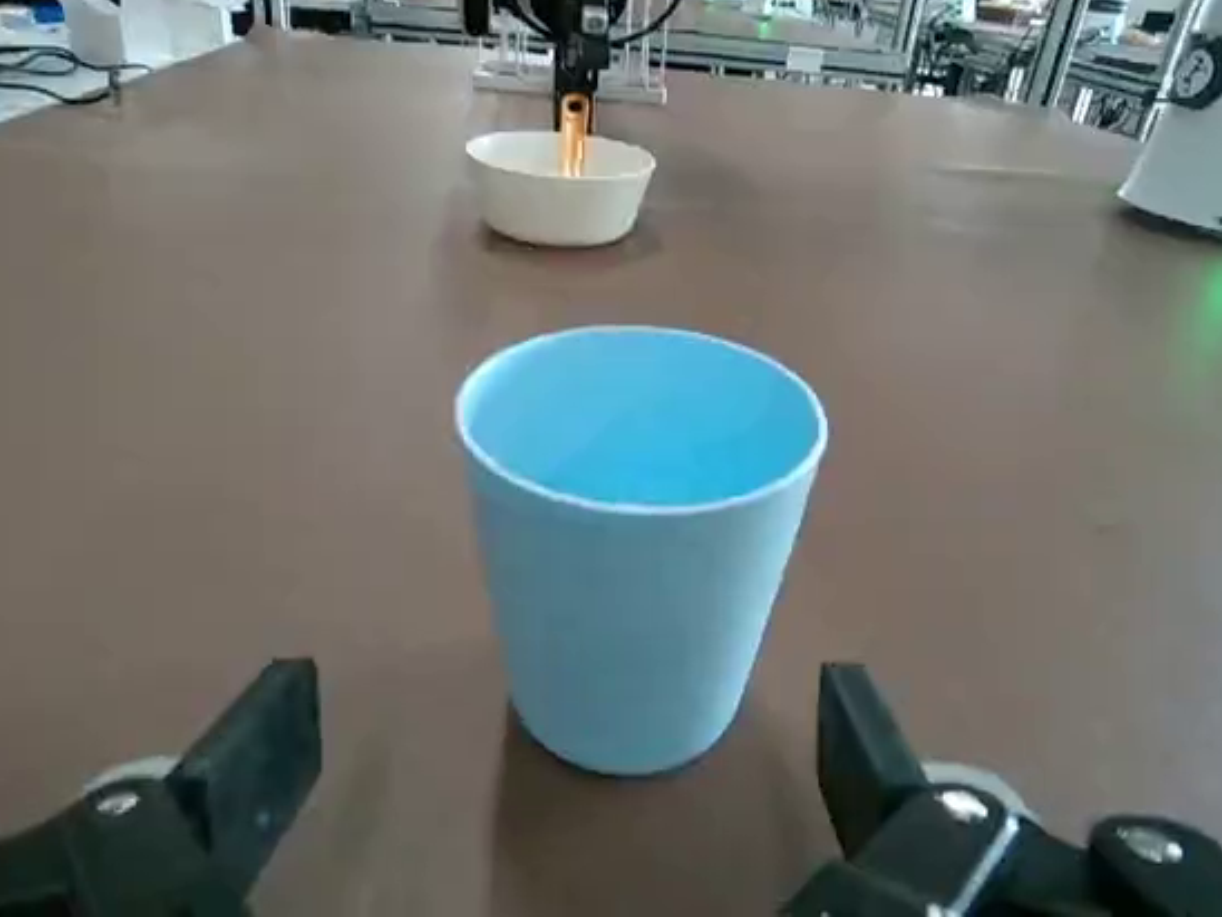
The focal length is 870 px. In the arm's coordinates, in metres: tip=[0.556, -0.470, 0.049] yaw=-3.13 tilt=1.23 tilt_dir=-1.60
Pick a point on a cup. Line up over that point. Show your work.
Cup: at (643, 574)
Where the gripper would land: (560, 854)
Offset right in the image: about 0.011 m
Offset up in the image: about 0.009 m
Image right, in the arm's axes = (cos(yaw), sin(yaw)) = (cos(-3.13), sin(-3.13)) = (-1.000, -0.012)
Image up, in the arm's axes = (-sin(yaw), cos(yaw)) = (0.012, -1.000)
Move = offset right * image right + offset up * image up = 0.011 * (-1.000, -0.012) + 0.009 * (0.012, -1.000) = (-0.011, -0.009) m
Goal = tip + move = (0.556, -0.470) + (-0.011, -0.009) = (0.545, -0.479) m
Distance to move = sqrt((-0.011)^2 + (-0.009)^2) = 0.014 m
Lined up before moving (within 0.02 m)? 0.014 < 0.02, so yes
